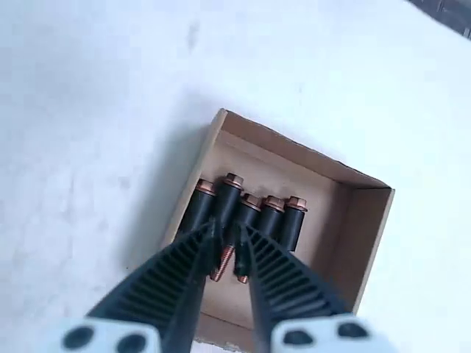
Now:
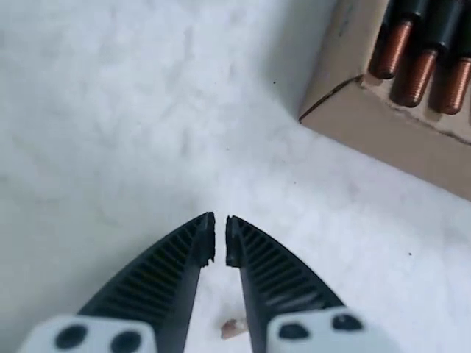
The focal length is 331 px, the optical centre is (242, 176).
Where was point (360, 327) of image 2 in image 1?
on the gripper
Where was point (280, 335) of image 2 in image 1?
on the gripper
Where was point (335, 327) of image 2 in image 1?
on the gripper
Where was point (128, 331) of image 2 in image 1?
on the gripper
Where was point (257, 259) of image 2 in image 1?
on the gripper
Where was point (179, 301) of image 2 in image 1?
on the gripper
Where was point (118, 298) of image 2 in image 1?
on the gripper
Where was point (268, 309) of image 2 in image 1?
on the gripper
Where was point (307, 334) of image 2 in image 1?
on the gripper
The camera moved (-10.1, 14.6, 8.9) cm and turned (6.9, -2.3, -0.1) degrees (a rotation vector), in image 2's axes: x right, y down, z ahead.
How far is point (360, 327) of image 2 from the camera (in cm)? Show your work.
In image 1: it moves with the camera, so can't triangulate
Depth ≈ 7.8 cm
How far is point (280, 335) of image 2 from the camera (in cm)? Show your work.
In image 1: it moves with the camera, so can't triangulate
Depth ≈ 7.5 cm
